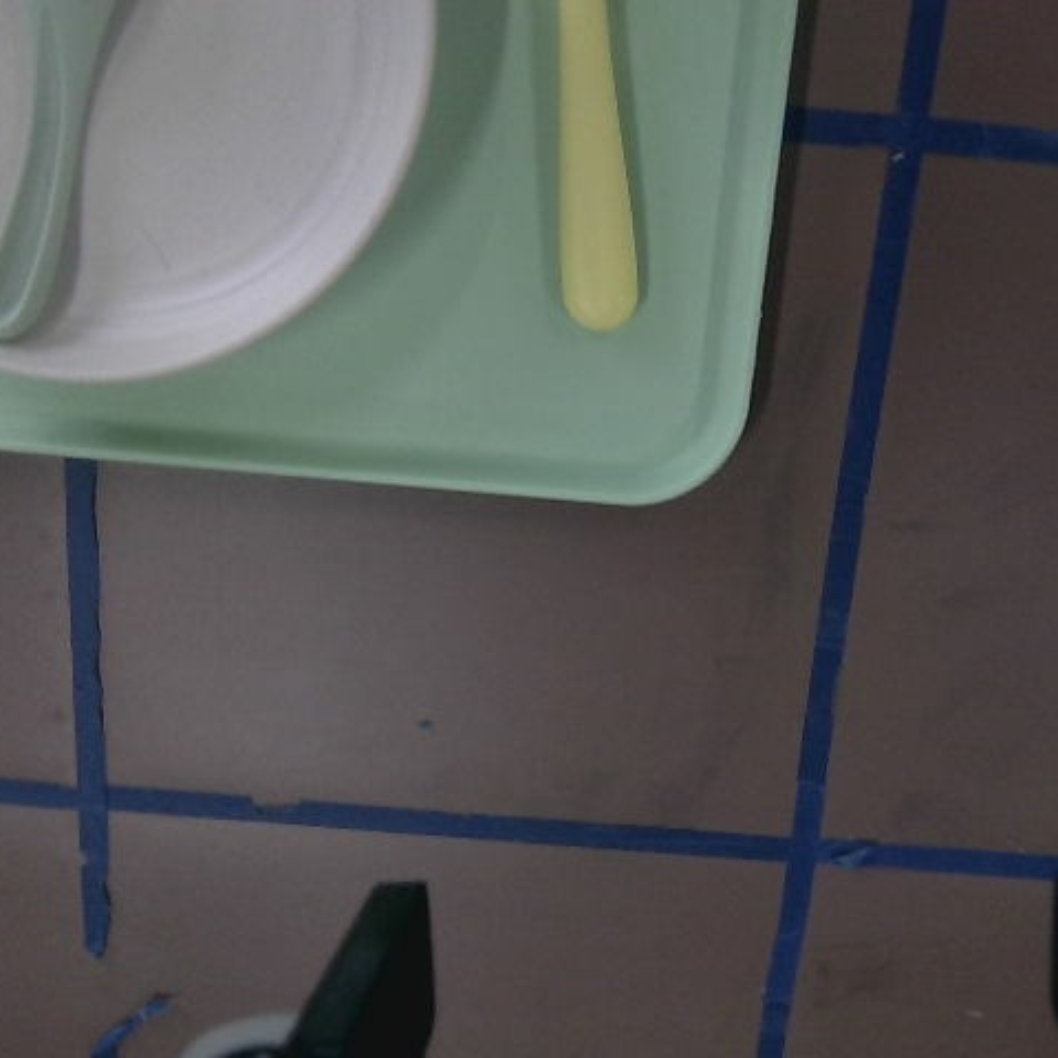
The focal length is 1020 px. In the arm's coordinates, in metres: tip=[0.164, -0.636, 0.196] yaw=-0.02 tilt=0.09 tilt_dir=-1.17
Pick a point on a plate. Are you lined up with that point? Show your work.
Plate: at (254, 122)
Going straight down, the gripper lands at: (679, 610)
Error right in the picture ~ -0.118 m
Error up in the picture ~ 0.150 m
Picture right, in the arm's axes = (cos(yaw), sin(yaw)) = (cos(-0.02), sin(-0.02)) = (1.000, -0.020)
Picture up, in the arm's axes = (-sin(yaw), cos(yaw)) = (0.020, 1.000)
Move = error right * picture right + error up * picture up = -0.118 * (1.000, -0.020) + 0.150 * (0.020, 1.000) = (-0.115, 0.152) m
Goal = tip + move = (0.164, -0.636) + (-0.115, 0.152) = (0.049, -0.484) m
Length of the move = sqrt((-0.115)**2 + 0.152**2) = 0.191 m
Lined up (within 0.02 m)? 0.191 >= 0.02, so no
